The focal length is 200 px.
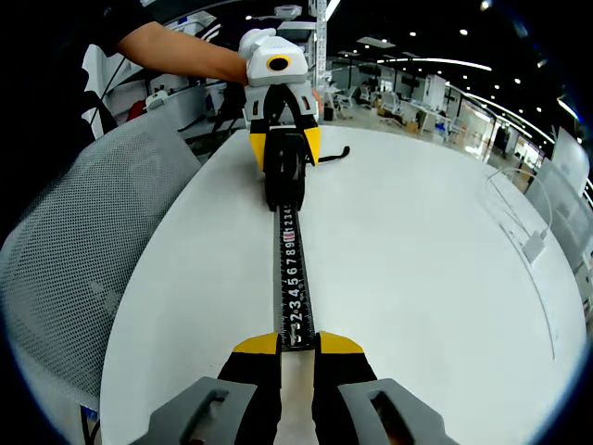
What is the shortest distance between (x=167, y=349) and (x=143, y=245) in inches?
6.63

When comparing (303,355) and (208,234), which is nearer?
(303,355)

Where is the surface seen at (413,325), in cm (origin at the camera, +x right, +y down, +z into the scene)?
(9.3, 7.4, 12.9)

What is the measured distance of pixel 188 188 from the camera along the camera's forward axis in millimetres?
269

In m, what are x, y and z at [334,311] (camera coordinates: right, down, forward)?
(0.027, 0.058, 0.143)

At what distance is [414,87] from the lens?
144.12 inches

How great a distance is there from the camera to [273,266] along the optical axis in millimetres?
172

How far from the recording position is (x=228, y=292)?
151 mm

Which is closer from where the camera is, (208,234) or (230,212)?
(208,234)

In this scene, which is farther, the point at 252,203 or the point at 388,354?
the point at 252,203

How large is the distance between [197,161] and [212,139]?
0.850m

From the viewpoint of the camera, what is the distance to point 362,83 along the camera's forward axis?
13.083 ft

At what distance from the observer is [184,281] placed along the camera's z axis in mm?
156

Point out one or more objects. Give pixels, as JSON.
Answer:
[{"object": "mesh chair", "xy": [84, 241]}]

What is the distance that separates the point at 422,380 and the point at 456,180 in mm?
428

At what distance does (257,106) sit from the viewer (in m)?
0.213

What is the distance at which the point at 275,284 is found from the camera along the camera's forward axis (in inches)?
6.26

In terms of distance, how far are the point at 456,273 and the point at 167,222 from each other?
0.351 metres
